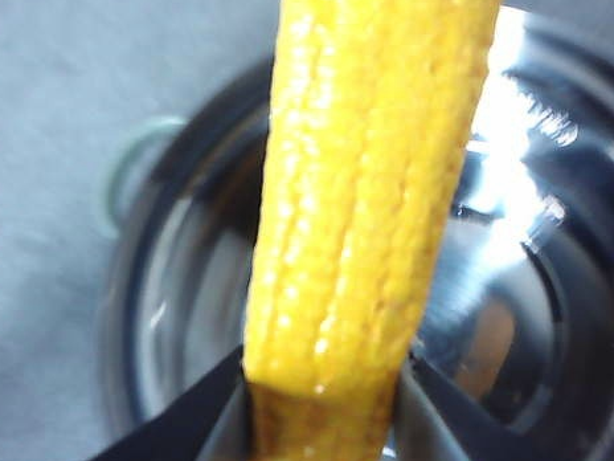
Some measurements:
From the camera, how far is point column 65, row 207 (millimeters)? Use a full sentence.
The distance from the camera to point column 65, row 207 is 459mm.
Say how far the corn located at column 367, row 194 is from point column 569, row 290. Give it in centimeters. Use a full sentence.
The actual distance between the corn located at column 367, row 194 and point column 569, row 290 is close to 20.6cm.
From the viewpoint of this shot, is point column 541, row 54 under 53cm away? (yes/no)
Yes.
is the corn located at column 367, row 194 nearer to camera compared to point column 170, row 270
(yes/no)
Yes.
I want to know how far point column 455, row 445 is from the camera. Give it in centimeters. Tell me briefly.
The depth of point column 455, row 445 is 8.6cm.
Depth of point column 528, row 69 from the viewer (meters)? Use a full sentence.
The estimated depth of point column 528, row 69 from the camera is 0.229m.
